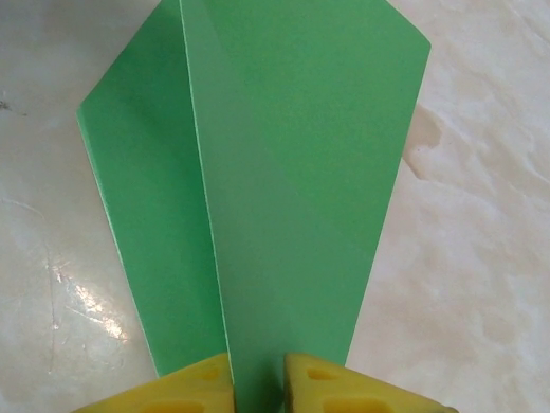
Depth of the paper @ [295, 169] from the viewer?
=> 130 mm.
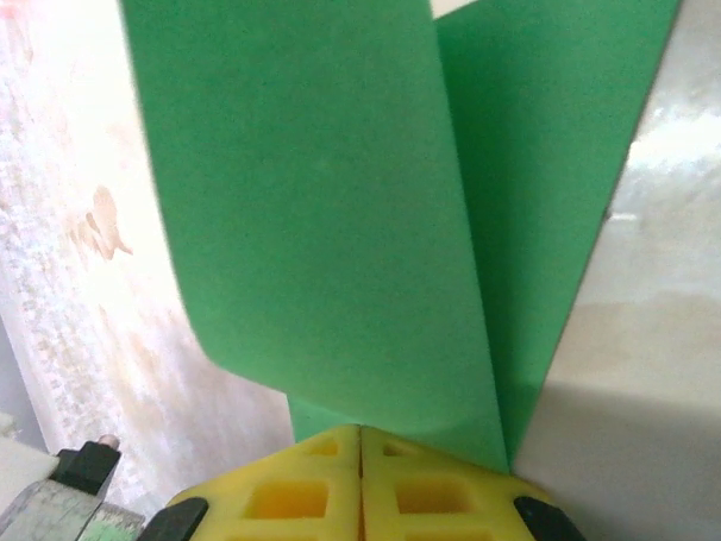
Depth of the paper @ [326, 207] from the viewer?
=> 55 mm.
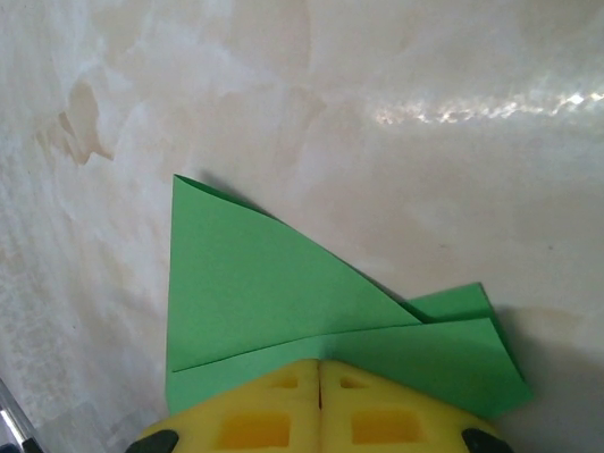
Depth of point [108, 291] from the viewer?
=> 183 mm.
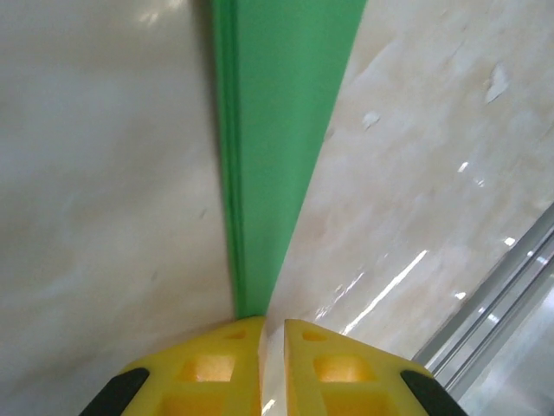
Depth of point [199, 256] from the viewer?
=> 76 mm.
